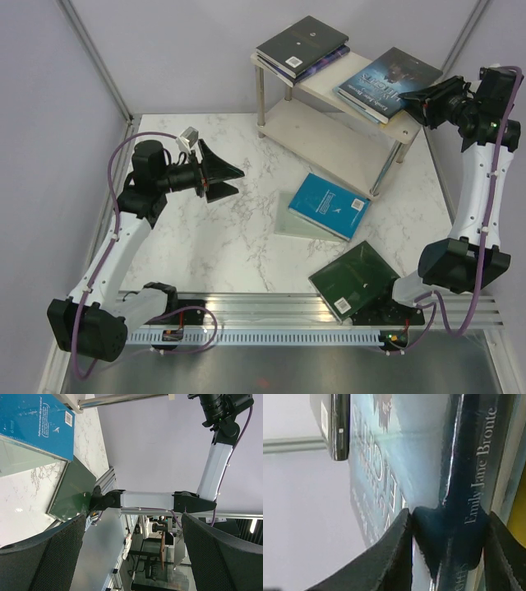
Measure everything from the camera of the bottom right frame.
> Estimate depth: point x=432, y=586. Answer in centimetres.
Close to 13.3 cm.
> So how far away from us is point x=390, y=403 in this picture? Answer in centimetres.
Depth: 16.5 cm.
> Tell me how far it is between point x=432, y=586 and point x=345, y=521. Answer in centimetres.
~94.3 cm
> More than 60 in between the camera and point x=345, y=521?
no
